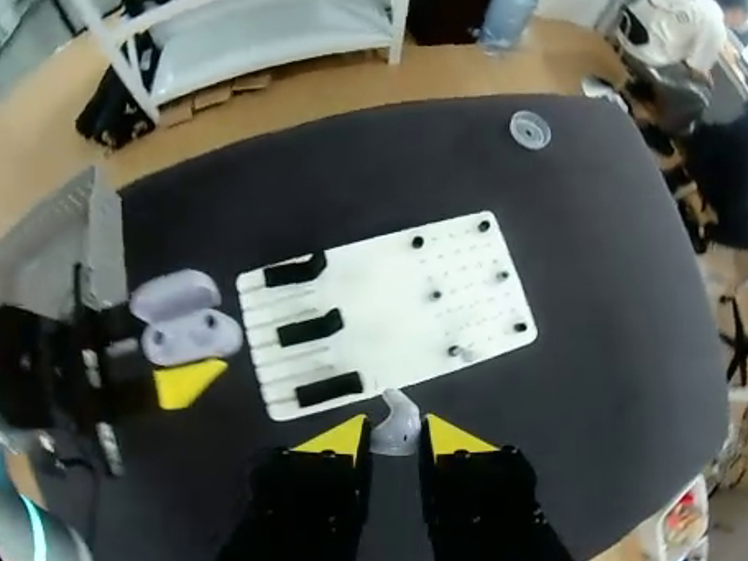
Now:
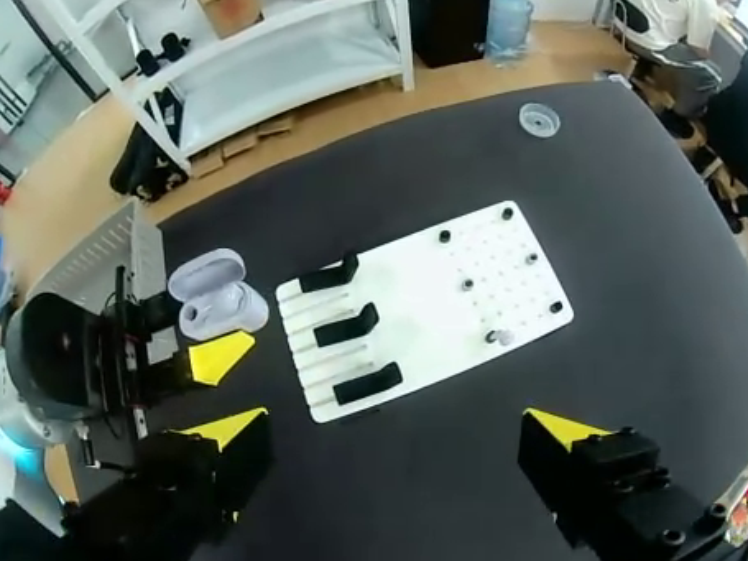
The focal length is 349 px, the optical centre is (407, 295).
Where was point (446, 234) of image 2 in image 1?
[419, 240]
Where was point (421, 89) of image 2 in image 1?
[406, 64]
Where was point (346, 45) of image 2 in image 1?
[338, 9]
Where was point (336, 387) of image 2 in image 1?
[297, 389]
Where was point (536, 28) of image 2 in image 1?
[535, 24]
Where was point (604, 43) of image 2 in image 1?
[599, 50]
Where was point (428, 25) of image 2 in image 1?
[426, 3]
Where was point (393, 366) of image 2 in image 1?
[354, 375]
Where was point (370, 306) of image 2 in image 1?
[336, 312]
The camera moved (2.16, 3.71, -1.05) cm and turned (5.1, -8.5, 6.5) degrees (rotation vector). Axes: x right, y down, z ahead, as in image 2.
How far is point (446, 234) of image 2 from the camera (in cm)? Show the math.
Match in image 1: (419, 240)
Lens distortion: small
Without the rotation = (419, 240) rotated by (-5.1, 8.5, -6.5) degrees = (466, 267)
Shift in y = 267 - 234 = 33 px
Pixels from centre = 267 - 295 = -28 px
Depth = (focal length * move down - pixels from centre * move ahead) / shift = (349 * 3.71 - (-28) * (-1.05)) / 33 = (1294.79 - 29.4) / 33 = 1265.39 / 33 = 38.3 cm
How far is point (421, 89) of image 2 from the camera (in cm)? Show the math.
Match in image 1: (406, 64)
Lens distortion: too large to triangulate
Depth ~ 143.4 cm
